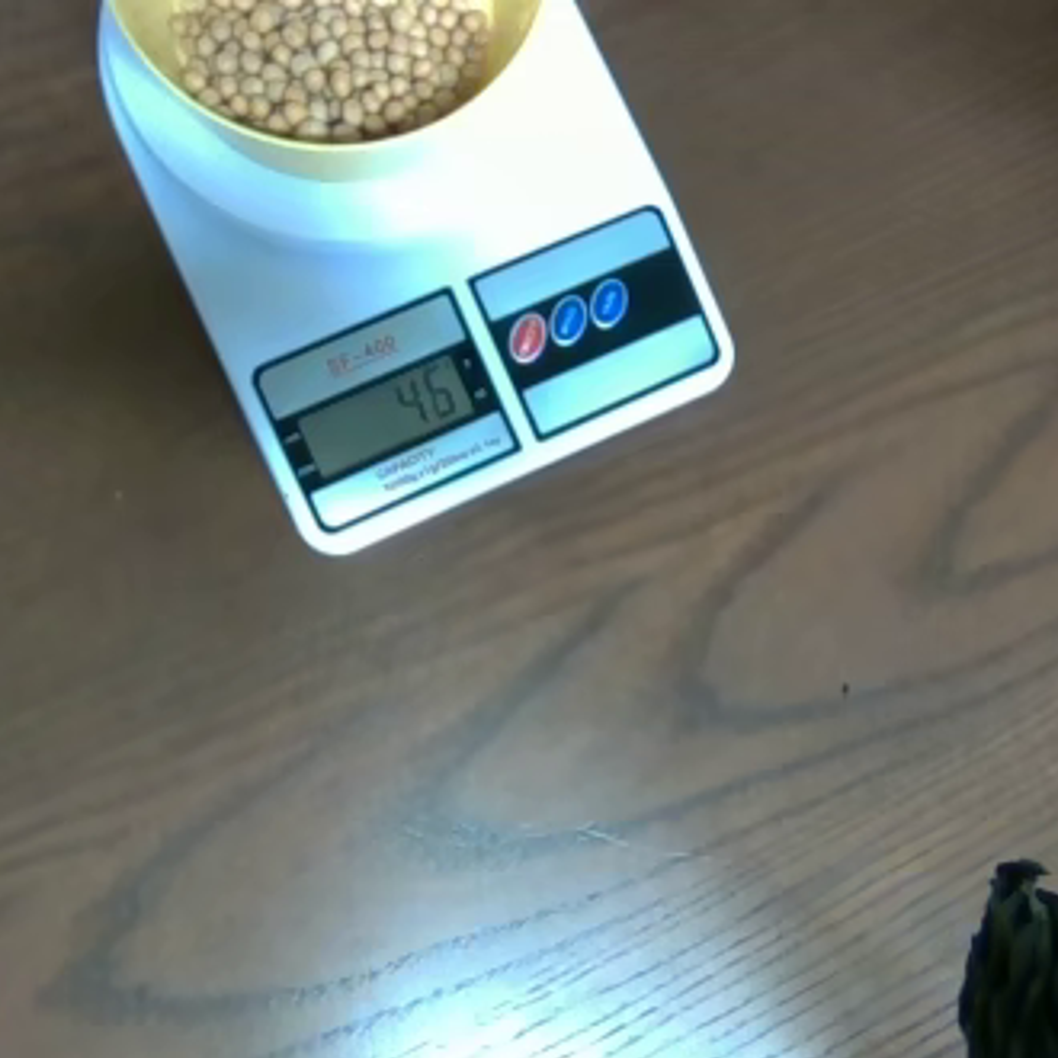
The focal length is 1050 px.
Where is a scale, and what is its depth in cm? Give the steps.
Position in the image: (456, 306)
Opposite edges: (194, 296), (624, 103)
Apparent span = sqrt((624 - 194)^2 + (296 - 103)^2) = 471 px
Real span: about 15.0 cm
Depth = focal length * real span / apparent span = 1050 * 15.0 / 471 = 33.4 cm
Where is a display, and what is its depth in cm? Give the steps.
Position in the image: (415, 402)
Opposite edges: (308, 449), (464, 383)
Apparent span = sqrt((464 - 308)^2 + (449 - 383)^2) = 169 px
Real span: about 5.3 cm
Depth = focal length * real span / apparent span = 1050 * 5.3 / 169 = 32.9 cm
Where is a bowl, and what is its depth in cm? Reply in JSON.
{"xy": [306, 158], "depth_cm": 26.9}
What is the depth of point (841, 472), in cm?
35.4
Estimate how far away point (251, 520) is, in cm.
33.2
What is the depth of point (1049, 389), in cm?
36.5
